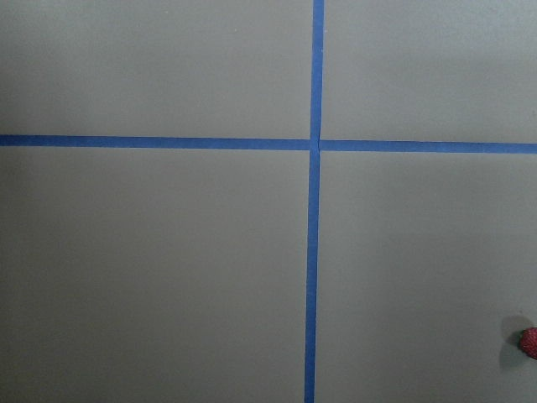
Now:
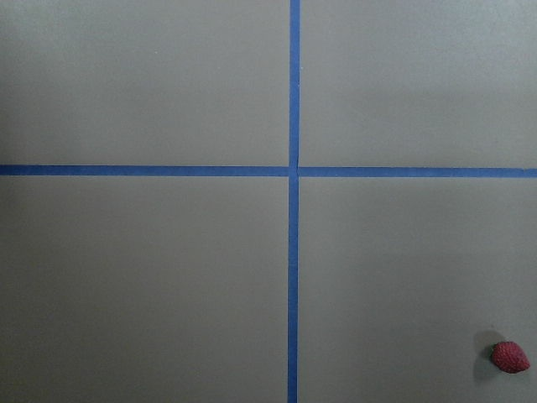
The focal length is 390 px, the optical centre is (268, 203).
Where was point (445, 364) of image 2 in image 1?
[470, 350]
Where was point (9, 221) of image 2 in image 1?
[10, 195]
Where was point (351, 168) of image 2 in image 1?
[376, 142]
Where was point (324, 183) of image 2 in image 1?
[347, 158]
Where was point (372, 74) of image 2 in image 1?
[402, 39]
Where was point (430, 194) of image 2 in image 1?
[461, 171]
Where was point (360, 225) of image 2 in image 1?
[385, 203]
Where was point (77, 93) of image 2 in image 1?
[81, 57]
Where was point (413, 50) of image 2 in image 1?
[447, 13]
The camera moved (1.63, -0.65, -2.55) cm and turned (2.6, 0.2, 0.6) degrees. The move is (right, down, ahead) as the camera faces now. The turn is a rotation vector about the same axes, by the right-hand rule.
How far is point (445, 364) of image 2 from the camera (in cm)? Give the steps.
Same point in image 1: (470, 350)
Lens distortion: small
With the camera's turn undone = (470, 350) rotated by (-2.6, -0.2, -0.6) degrees = (474, 368)
Shift in x = 474 - 445 = 29 px
Pixels from centre = 474 - 268 = 206 px
Depth = (focal length × move right - pixels from centre × move ahead) / shift = (390 × 1.63 - 206 × (-2.55)) / 29 = (635.7 - (-525.3)) / 29 = 1161 / 29 = 40.0 cm
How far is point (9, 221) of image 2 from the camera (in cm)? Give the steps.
Same point in image 1: (10, 195)
Lens distortion: small
With the camera's turn undone = (10, 195) rotated by (-2.6, -0.2, -0.6) degrees = (8, 215)
Shift in y = 215 - 221 = -6 px, too small to triangulate
Estimated depth ≈ 37.8 cm
